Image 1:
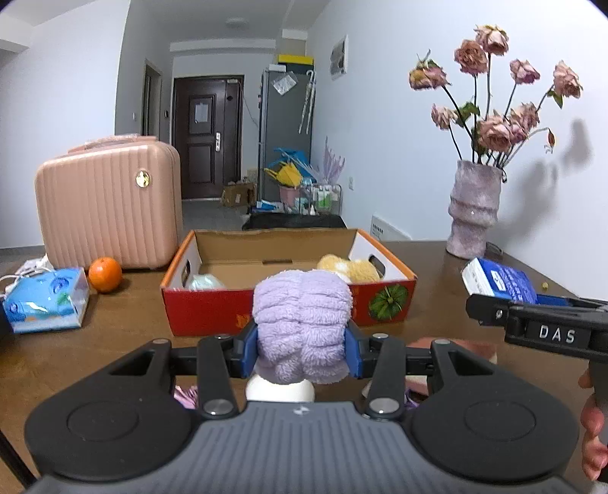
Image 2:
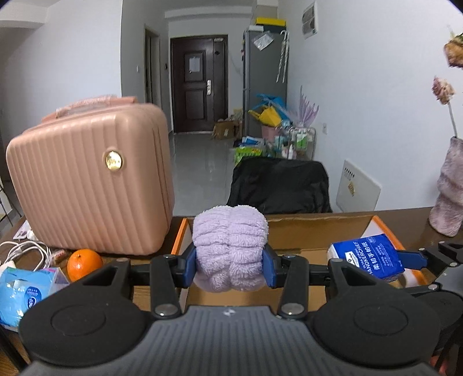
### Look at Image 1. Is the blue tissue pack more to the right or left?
right

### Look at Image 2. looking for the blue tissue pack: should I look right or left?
right

